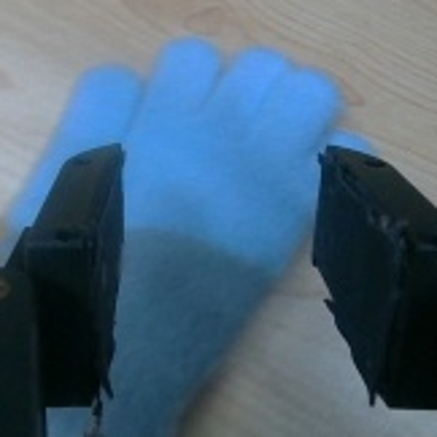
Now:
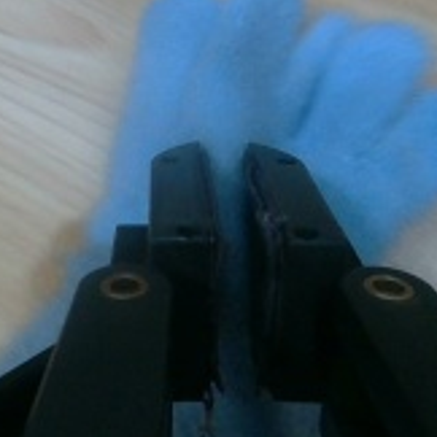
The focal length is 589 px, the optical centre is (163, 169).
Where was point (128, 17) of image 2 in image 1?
[33, 66]
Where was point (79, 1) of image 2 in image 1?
out of view
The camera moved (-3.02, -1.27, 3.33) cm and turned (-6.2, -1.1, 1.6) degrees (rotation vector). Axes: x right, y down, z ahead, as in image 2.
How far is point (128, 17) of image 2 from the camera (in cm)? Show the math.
Same point in image 1: (33, 66)
Lens distortion: small
With the camera's turn undone = (33, 66) rotated by (6.2, 1.1, -1.6) degrees = (38, 3)
Disparity in x = 38 - 128 = -90 px
Pixels from centre = 38 - 163 = -125 px
Depth = (focal length * move right - pixels from centre * move ahead) / disparity = (589 * (-3.02) - (-125) * 3.33) / (-90) = (-1778.78 - (-416.25)) / (-90) = -1362.53 / (-90) = 15.1 cm
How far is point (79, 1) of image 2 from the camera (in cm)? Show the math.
Same point in image 1: out of view, so can't triangulate
Depth by eye ~ 15.4 cm
